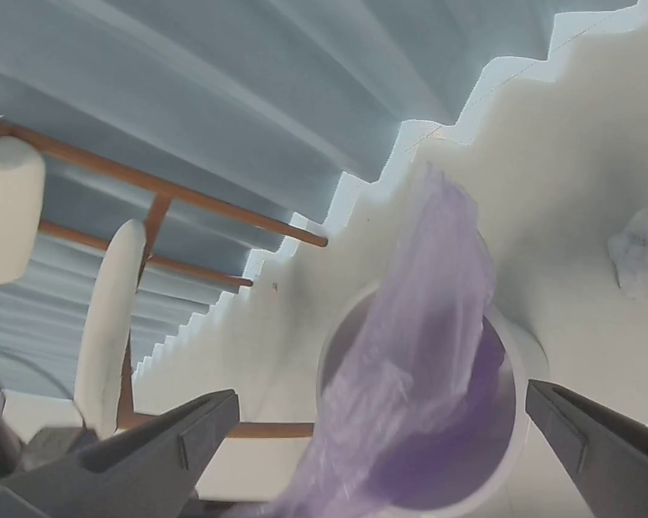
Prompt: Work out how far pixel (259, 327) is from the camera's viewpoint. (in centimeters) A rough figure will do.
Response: 88

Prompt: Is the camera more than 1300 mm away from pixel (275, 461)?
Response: No.

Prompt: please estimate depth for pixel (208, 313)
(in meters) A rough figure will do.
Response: 1.14

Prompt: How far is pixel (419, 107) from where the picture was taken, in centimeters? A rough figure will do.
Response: 55

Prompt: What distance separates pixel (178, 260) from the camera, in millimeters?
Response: 876

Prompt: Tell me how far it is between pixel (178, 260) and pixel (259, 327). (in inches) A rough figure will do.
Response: 11

